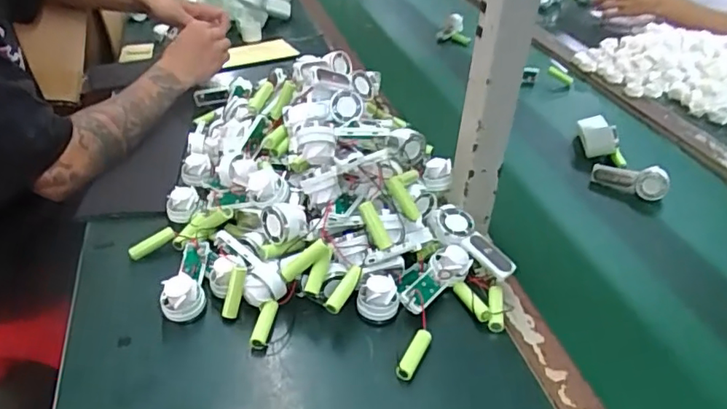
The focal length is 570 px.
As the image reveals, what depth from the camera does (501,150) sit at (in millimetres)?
597

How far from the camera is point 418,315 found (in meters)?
0.540

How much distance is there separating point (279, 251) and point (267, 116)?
0.209 meters

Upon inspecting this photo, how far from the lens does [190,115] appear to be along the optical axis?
2.880ft

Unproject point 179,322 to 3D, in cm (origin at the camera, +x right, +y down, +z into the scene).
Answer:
(-17.7, 11.4, 54.3)

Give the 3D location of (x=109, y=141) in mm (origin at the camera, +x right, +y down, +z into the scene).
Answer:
(-337, -83, 746)

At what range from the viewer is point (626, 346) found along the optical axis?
0.622 m

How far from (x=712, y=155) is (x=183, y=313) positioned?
0.770 m

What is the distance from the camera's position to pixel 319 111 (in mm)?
685

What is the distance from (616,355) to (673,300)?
8.9 centimetres

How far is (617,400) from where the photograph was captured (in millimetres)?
607

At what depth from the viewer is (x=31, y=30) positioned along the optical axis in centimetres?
103.5

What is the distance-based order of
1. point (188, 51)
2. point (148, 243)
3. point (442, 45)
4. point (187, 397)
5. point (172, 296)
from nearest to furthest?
point (187, 397) → point (172, 296) → point (148, 243) → point (188, 51) → point (442, 45)

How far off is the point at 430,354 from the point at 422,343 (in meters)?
0.013

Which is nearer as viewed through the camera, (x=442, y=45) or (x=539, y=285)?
(x=539, y=285)

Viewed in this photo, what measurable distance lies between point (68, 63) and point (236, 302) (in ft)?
2.619

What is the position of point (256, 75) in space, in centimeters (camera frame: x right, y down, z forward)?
(-18.8, -22.6, 98.9)

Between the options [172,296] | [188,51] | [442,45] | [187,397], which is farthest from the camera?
[442,45]

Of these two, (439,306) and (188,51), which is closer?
(439,306)

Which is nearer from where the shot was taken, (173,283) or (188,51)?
(173,283)

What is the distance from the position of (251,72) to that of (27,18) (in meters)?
0.429

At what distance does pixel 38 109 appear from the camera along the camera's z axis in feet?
2.254

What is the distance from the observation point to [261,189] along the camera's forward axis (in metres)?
0.589
